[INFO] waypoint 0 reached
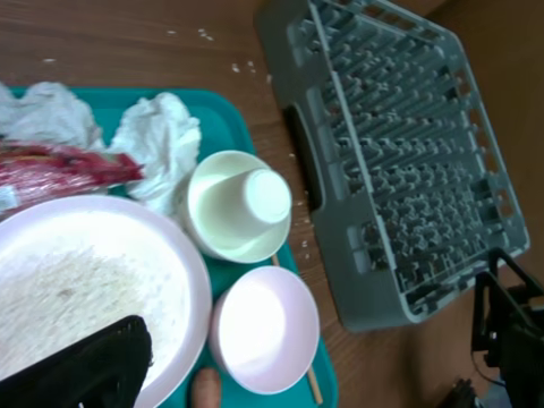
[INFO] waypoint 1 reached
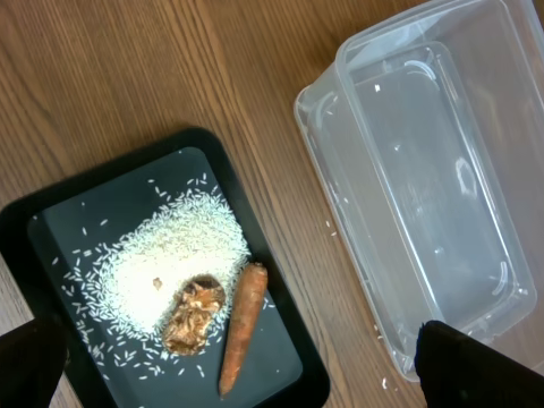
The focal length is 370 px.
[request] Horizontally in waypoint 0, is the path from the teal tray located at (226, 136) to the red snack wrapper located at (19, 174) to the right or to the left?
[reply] Left
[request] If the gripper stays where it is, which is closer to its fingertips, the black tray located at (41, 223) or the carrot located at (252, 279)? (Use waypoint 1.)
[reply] The carrot
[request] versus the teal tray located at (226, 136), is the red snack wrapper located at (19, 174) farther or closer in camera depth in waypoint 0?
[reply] Closer
